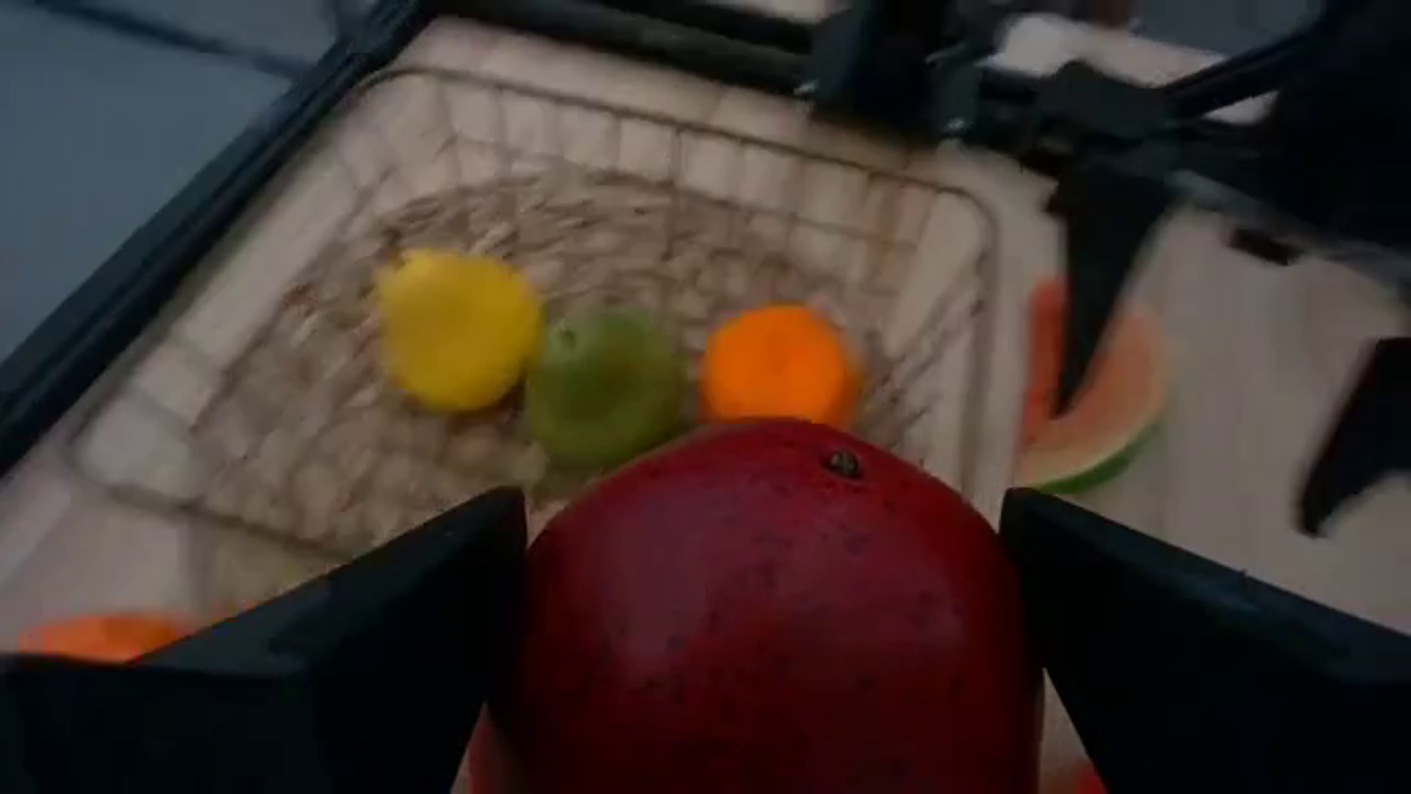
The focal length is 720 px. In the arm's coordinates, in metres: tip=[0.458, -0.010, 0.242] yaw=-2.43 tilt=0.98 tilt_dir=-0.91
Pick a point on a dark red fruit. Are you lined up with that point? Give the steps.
Dark red fruit: at (770, 596)
Where the gripper would land if it went straight down: (775, 528)
Offset right in the image ≈ -0.006 m
Offset up in the image ≈ -0.020 m
Image right, in the arm's axes = (cos(yaw), sin(yaw)) = (cos(-2.43), sin(-2.43)) = (-0.757, -0.653)
Image up, in the arm's axes = (-sin(yaw), cos(yaw)) = (0.653, -0.757)
Move = offset right × image right + offset up × image up = -0.006 × (-0.757, -0.653) + (-0.020) × (0.653, -0.757) = (-0.009, 0.019) m
Goal = tip + move = (0.458, -0.010) + (-0.009, 0.019) = (0.449, 0.009) m
Length of the move = √((-0.009)² + 0.019²) = 0.021 m
Lined up (within 0.02 m)? 0.021 ≥ 0.02, so no
